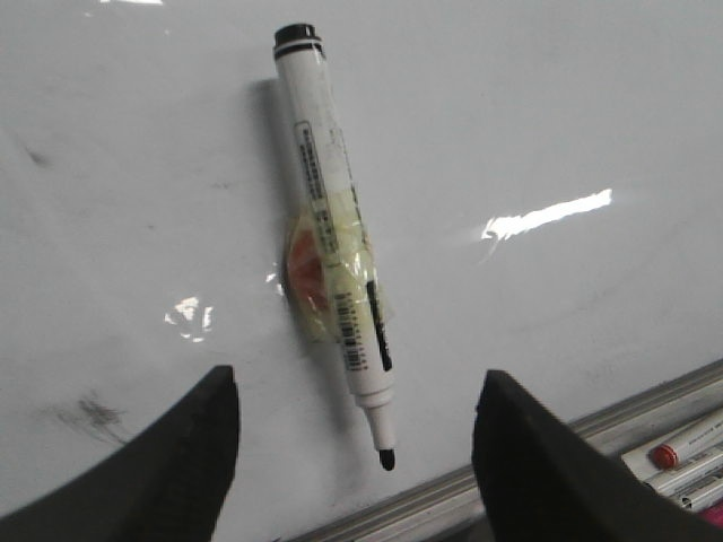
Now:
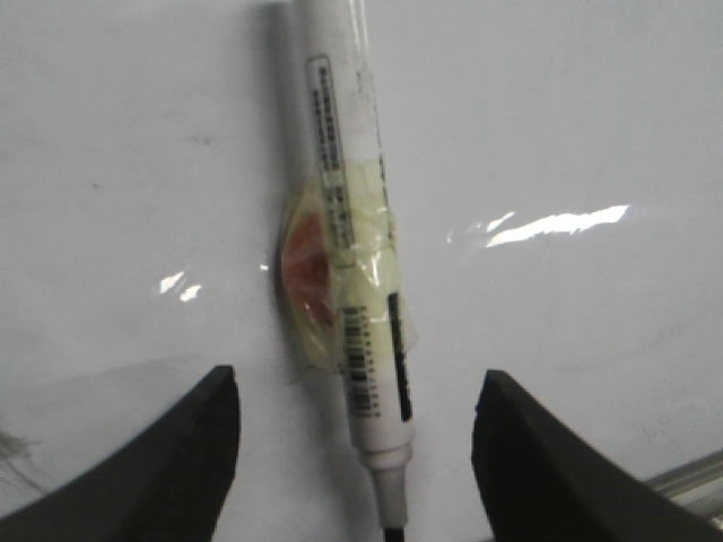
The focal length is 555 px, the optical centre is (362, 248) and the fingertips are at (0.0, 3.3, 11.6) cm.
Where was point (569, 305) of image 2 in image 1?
[516, 281]
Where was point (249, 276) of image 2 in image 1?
[264, 280]
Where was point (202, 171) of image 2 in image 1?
[224, 208]
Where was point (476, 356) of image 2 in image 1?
[444, 326]
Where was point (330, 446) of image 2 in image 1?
[335, 399]
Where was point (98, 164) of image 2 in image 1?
[151, 211]
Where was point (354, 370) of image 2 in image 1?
[347, 338]
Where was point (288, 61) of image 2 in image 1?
[280, 123]
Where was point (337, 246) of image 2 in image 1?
[326, 252]
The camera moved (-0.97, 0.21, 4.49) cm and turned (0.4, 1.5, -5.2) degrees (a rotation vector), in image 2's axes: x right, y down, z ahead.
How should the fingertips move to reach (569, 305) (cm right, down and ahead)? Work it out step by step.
Match in image 1: (516, 281)
Lens distortion: small
With the camera's turn undone = (516, 281) rotated by (-0.4, -1.5, 5.2) degrees = (497, 298)
Parallax in x = 497 - 569 = -72 px
Pixels from centre = 497 - 362 = 135 px
Depth = (focal length * move right - pixels from centre * move ahead) / parallax = (555 * (-0.97) - 135 * 4.49) / (-72) = (-538.35 - 606.15) / (-72) = -1144.5 / (-72) = 15.9 cm
Right of the camera = (x - centre x) * depth / focal length = (569 - 362) * 15.9 / 555 = 5.9 cm
Down from the camera = (y - centre y) * depth / focal length = (305 - 248) * 15.9 / 555 = 1.6 cm
Offset = (right, down, depth) - fingertips = (5.9, 1.6, 15.9) - (0.0, 3.3, 11.6) = (5.9, -1.7, 4.3) cm
Is that point where the fingertips would close? no
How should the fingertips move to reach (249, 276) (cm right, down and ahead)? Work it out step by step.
Match in image 1: (264, 280)
Lens distortion: small
With the camera's turn undone = (264, 280) rotated by (-0.4, -1.5, 5.2) degrees = (246, 274)
Parallax in x = 246 - 249 = -3 px, too small to triangulate
Depth ~ 12.7 cm
Right of the camera = (x - centre x) * depth / focal length = (249 - 362) * 12.7 / 555 = -2.6 cm
Down from the camera = (y - centre y) * depth / focal length = (276 - 248) * 12.7 / 555 = 0.6 cm
Offset = (right, down, depth) - fingertips = (-2.6, 0.6, 12.7) - (0.0, 3.3, 11.6) = (-2.6, -2.7, 1.1) cm
Is that point where the fingertips would close? no
